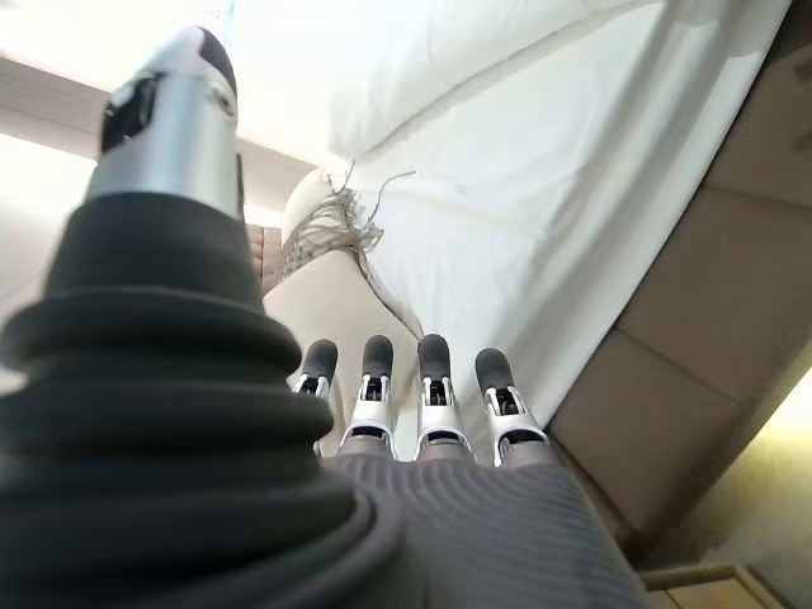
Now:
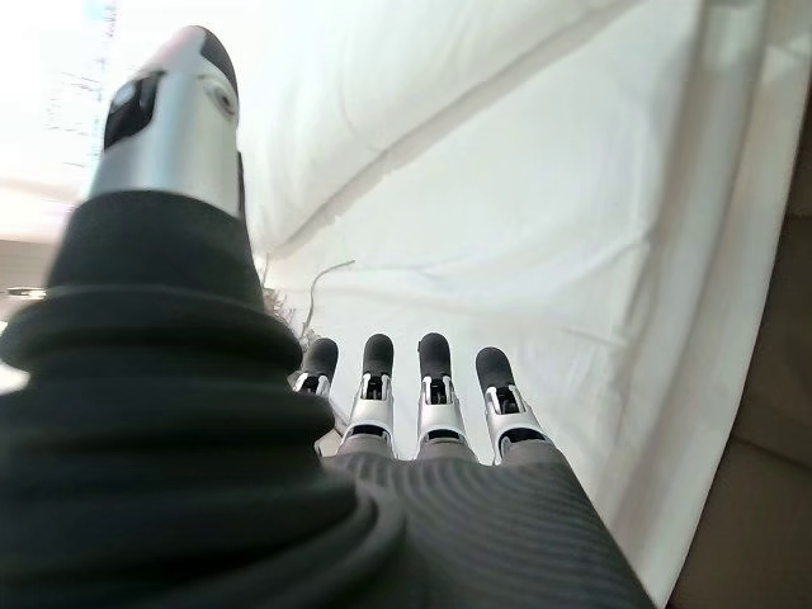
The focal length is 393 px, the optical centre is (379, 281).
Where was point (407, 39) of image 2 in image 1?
[482, 2]
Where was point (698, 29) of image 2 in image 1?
[657, 37]
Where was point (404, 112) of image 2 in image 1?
[470, 57]
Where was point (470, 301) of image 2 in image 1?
[476, 206]
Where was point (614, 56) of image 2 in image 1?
[606, 45]
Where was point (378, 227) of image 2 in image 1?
[438, 147]
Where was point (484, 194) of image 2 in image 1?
[507, 131]
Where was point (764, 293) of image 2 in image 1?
[662, 232]
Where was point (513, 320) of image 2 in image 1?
[494, 220]
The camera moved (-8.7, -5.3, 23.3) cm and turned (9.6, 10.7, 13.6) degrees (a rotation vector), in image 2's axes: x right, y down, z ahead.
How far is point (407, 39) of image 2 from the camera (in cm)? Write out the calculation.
In image 1: (482, 2)
Lens distortion: too large to triangulate
Depth: about 44.4 cm
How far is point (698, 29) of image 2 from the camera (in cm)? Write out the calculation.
In image 1: (657, 37)
Lens distortion: too large to triangulate
Depth: about 30.7 cm
